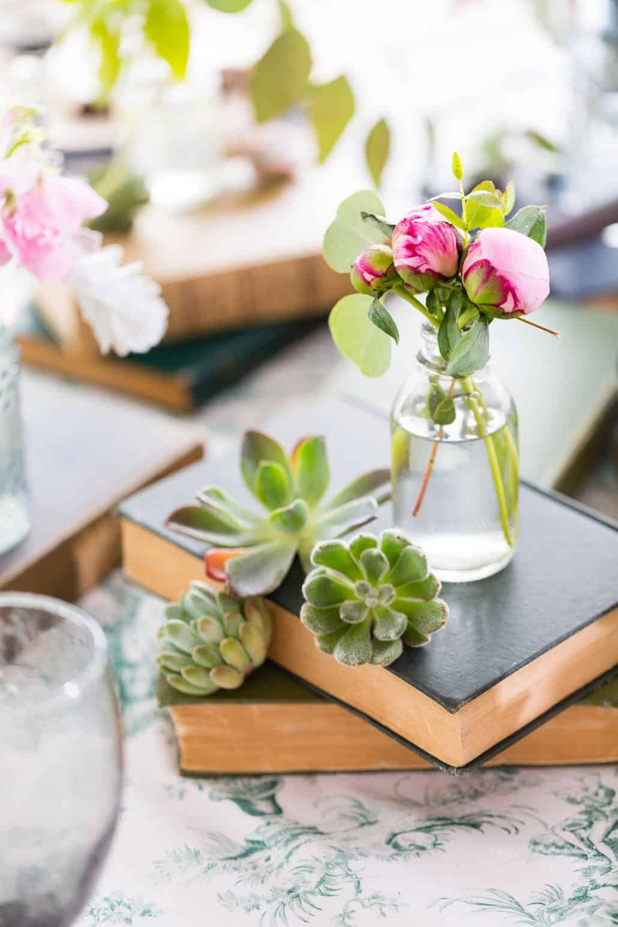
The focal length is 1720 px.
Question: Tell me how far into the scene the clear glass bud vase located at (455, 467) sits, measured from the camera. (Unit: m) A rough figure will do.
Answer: 0.75 m.

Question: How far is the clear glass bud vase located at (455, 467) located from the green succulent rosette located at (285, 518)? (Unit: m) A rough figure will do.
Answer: 0.08 m.

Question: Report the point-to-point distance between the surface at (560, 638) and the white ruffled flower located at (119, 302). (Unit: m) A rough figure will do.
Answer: 0.26 m.

